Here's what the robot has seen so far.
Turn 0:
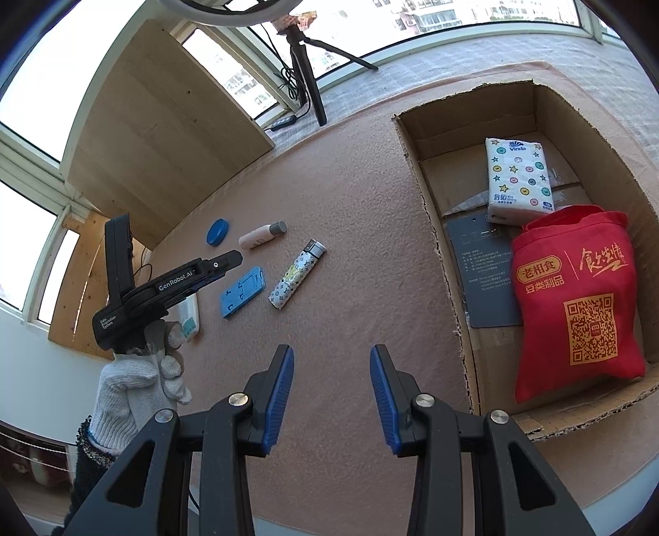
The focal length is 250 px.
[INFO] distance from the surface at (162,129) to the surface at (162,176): 13 centimeters
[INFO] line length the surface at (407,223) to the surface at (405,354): 12 centimeters
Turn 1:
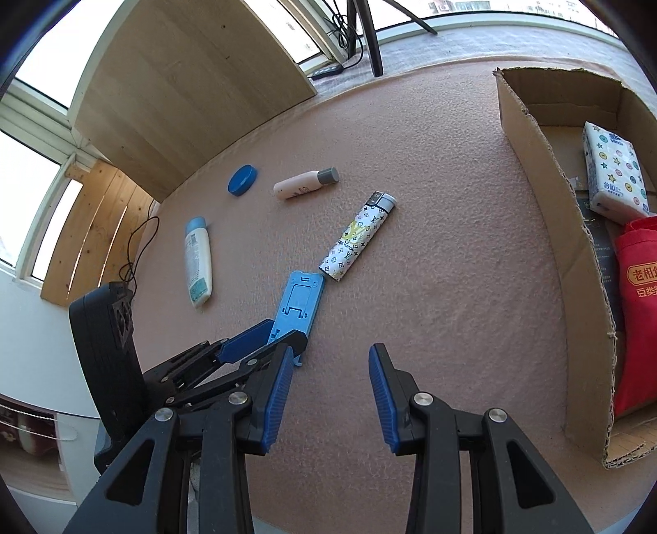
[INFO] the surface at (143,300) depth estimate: 45 centimeters
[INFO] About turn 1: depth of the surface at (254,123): 39 centimeters
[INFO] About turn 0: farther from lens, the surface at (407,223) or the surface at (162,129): The surface at (162,129)
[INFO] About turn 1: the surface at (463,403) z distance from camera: 13 centimeters
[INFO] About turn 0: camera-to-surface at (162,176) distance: 46 centimeters
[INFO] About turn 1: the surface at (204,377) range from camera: 18 centimeters
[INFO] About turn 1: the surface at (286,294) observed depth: 21 centimeters
